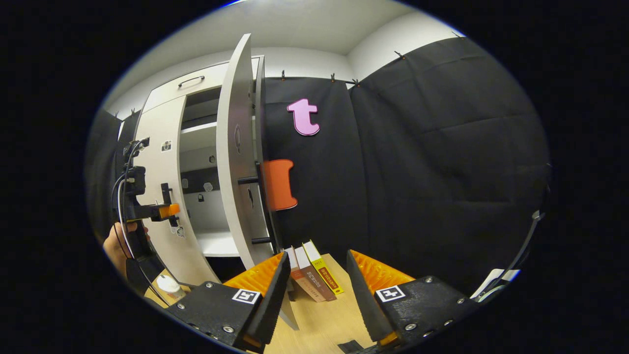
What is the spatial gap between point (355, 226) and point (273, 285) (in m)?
0.934

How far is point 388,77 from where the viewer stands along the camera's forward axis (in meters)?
0.741

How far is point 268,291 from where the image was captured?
7.5 centimetres

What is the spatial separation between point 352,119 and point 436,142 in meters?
0.608

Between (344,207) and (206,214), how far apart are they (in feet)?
2.510

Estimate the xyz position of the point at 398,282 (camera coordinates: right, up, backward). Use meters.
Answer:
(0.056, -0.078, -0.073)

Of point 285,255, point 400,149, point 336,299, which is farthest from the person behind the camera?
point 400,149

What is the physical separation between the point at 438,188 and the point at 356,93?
0.975m

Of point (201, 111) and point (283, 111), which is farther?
point (283, 111)

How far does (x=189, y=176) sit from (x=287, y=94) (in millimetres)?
825

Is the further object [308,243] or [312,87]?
[312,87]

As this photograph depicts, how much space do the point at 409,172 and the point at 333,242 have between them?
638mm

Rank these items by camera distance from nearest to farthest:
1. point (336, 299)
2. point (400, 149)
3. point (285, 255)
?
point (285, 255) → point (336, 299) → point (400, 149)

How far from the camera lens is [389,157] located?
824 millimetres

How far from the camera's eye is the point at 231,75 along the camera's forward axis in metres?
0.154

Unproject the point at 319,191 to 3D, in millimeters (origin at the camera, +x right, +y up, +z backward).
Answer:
(24, -69, -903)

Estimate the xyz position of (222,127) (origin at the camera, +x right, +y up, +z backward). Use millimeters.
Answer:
(-113, 74, -157)

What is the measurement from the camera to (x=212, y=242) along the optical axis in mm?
454

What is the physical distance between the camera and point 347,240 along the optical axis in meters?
0.925

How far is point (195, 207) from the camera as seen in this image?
572mm

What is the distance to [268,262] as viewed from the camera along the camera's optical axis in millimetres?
121

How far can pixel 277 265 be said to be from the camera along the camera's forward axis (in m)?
0.117
